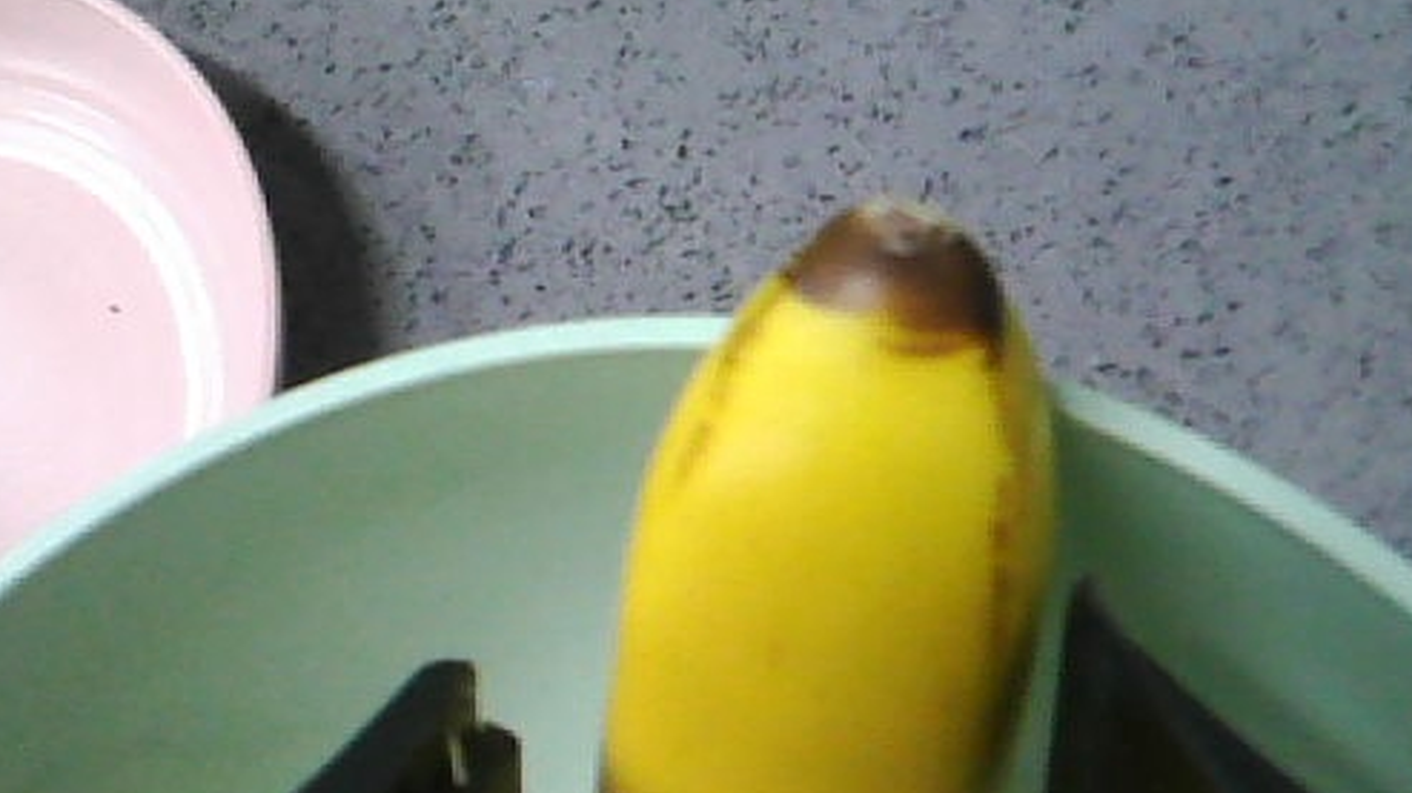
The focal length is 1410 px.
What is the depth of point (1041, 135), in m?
0.25
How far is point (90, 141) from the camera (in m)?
0.27
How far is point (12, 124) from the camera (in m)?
0.28
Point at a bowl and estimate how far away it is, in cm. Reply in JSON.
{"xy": [90, 722], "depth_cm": 15.5}
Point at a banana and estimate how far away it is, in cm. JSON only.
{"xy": [834, 585], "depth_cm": 10.6}
